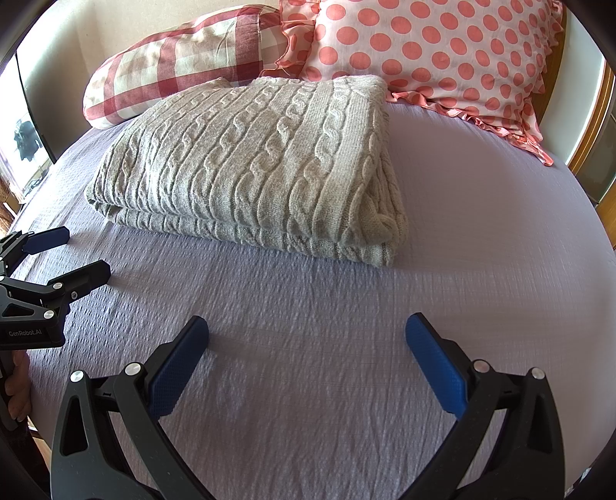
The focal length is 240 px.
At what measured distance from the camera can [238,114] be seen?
0.434 feet

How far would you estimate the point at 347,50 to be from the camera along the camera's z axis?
0.23 meters

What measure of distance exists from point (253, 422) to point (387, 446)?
0.236ft

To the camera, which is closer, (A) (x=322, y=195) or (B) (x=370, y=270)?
(A) (x=322, y=195)

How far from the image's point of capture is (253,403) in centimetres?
10.4

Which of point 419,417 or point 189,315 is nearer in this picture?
point 419,417

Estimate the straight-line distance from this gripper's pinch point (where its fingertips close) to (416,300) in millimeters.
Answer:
67

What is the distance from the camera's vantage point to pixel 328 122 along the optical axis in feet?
0.41

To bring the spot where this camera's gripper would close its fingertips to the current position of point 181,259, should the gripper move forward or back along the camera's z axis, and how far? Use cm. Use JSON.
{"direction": "forward", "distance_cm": 2.0}

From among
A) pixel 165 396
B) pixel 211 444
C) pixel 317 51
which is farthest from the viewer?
pixel 317 51

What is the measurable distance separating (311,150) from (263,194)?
36 mm

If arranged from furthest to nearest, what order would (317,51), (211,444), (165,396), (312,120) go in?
(317,51) > (312,120) > (211,444) > (165,396)

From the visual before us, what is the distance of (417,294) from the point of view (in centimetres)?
13.2

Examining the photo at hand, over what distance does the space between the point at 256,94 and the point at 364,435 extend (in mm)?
234

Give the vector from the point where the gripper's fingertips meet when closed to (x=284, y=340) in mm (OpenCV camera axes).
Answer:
(-12, 11, -7)

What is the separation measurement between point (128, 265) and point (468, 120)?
1.539 feet

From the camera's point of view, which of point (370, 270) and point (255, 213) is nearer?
point (255, 213)

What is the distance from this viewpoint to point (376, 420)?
97 millimetres

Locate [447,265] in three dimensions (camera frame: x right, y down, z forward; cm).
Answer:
(9.7, 0.9, 14.1)

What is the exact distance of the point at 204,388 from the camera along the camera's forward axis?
108 millimetres

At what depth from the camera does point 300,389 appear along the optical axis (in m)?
0.11

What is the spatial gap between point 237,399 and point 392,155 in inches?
8.86

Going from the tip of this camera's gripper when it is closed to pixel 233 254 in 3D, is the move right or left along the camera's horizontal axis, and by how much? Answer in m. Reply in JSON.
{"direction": "left", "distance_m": 0.047}

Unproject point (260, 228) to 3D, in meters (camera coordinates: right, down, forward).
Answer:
(-0.022, -0.012, 0.120)

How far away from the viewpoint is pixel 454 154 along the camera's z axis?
206 mm

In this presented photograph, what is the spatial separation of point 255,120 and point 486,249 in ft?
0.63

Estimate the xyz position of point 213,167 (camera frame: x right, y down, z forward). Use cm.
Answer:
(-4.8, -4.4, 11.4)
